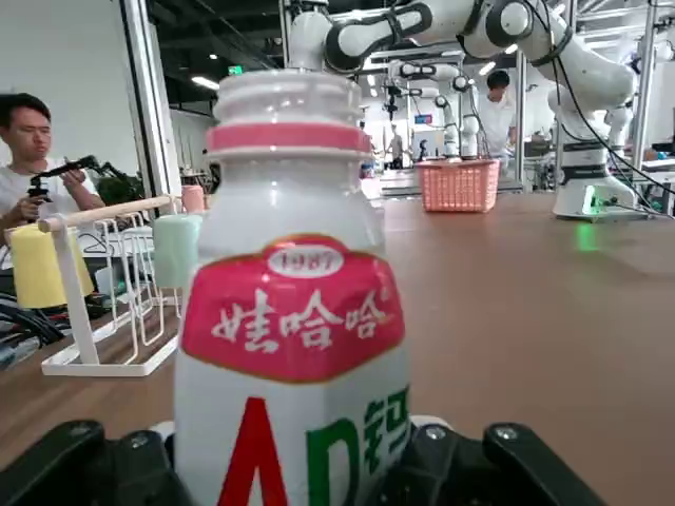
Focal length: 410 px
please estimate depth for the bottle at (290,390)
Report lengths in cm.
I'd say 8.2cm.

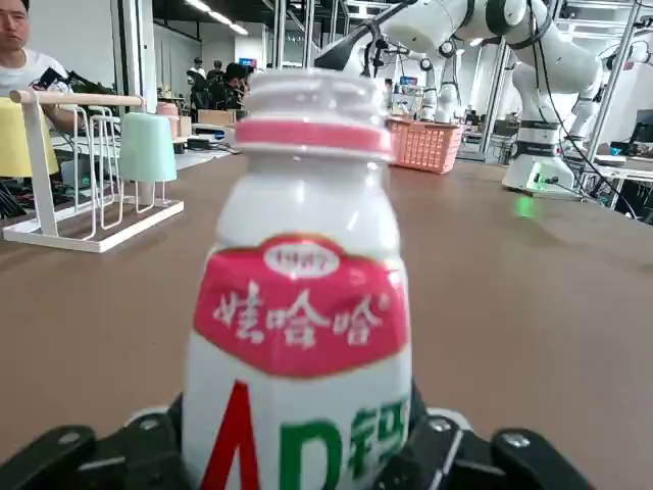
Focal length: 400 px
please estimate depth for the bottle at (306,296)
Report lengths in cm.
I'd say 7.5cm.

